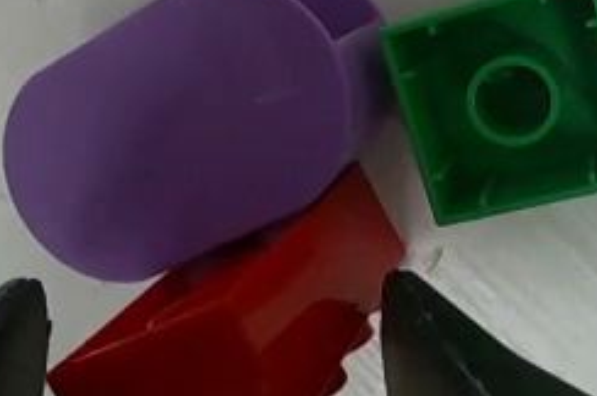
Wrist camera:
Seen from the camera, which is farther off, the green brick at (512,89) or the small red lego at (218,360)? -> green brick
